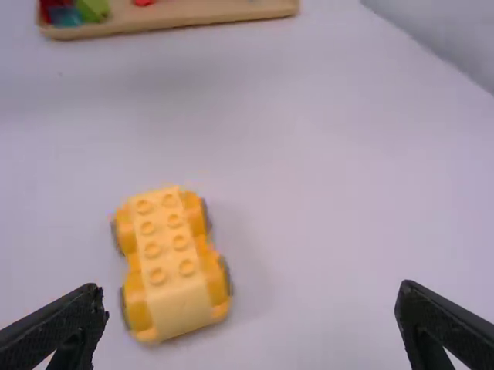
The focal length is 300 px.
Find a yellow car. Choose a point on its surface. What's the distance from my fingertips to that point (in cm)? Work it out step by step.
Where the fingertips would meet: pixel (250, 299), depth ≈ 9.5 cm
Yellow car: pixel (177, 288), depth ≈ 16.5 cm
Forward = object depth − fingertip depth = 16.5 − 9.5 = 7.0 cm
Right of the fingertips ≈ -3.9 cm
Down from the fingertips ≈ 2.0 cm
Total distance = √(forward² + right² + down²) = √(7.0² + (-3.9)² + 2.0²) = 8.3 cm
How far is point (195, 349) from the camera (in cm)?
17.8
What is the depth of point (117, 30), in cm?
39.6
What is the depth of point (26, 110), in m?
0.302
